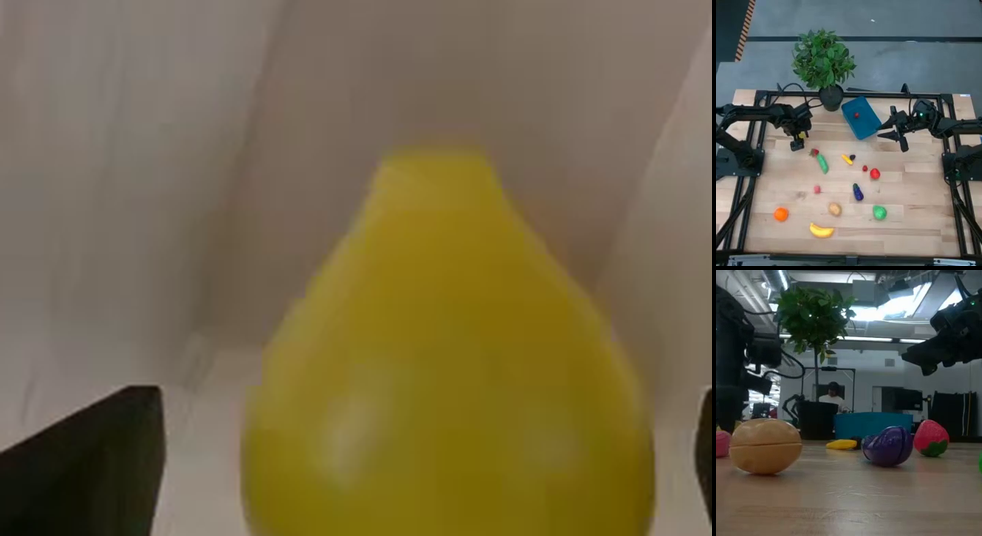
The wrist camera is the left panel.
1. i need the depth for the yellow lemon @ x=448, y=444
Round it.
Roughly 8 cm.
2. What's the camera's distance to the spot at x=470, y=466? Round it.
About 8 cm from the camera.
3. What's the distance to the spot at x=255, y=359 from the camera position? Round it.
11 cm.
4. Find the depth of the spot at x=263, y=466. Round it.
Roughly 9 cm from the viewpoint.
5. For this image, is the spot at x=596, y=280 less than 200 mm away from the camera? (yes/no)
yes
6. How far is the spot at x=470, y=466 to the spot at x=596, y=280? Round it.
Looks like 4 cm.
